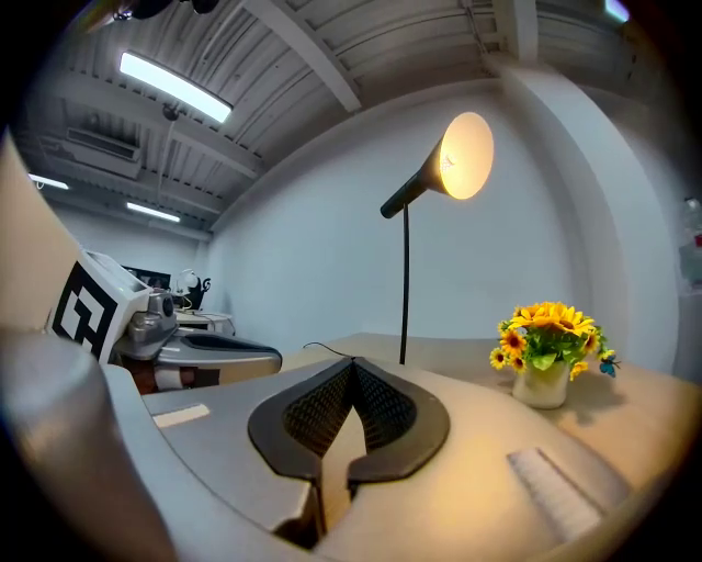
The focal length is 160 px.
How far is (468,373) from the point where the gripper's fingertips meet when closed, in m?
0.394

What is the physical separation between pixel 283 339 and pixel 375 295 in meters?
0.995

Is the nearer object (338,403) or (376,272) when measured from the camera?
(338,403)

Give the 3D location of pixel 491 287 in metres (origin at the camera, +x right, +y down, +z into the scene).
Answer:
(0.666, 0.047, 0.648)

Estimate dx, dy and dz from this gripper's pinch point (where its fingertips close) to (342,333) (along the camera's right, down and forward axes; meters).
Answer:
(-0.054, 0.325, 0.974)

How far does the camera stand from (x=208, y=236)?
12.106ft

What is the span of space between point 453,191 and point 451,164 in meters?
0.048

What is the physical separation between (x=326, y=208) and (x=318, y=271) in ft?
1.803

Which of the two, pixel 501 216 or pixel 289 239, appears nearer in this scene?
pixel 501 216

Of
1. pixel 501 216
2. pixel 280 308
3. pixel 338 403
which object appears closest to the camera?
pixel 338 403

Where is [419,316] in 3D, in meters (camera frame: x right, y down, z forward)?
(0.353, 0.206, 0.814)

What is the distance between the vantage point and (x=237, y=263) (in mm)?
2184

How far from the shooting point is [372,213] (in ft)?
3.576

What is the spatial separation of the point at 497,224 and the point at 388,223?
623 millimetres

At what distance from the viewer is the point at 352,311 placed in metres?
1.061

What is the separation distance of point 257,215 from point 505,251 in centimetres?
260.8

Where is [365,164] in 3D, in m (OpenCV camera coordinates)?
(0.114, -0.923, 1.196)

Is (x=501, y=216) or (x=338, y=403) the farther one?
(x=501, y=216)

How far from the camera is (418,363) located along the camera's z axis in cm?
41.7

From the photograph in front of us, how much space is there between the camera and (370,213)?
3.603 feet

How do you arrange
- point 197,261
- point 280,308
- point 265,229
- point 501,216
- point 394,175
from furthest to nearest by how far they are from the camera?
1. point 197,261
2. point 265,229
3. point 280,308
4. point 394,175
5. point 501,216

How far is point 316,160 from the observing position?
5.043 feet

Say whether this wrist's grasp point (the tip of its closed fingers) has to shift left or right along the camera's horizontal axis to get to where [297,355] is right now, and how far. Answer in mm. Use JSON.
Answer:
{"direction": "left", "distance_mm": 172}

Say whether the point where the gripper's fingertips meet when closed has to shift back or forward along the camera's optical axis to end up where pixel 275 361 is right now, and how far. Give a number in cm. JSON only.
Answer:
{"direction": "forward", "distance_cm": 2.4}

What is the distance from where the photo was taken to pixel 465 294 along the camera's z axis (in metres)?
0.711

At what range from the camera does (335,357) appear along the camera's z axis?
0.477 meters

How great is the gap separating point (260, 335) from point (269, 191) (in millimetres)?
1837
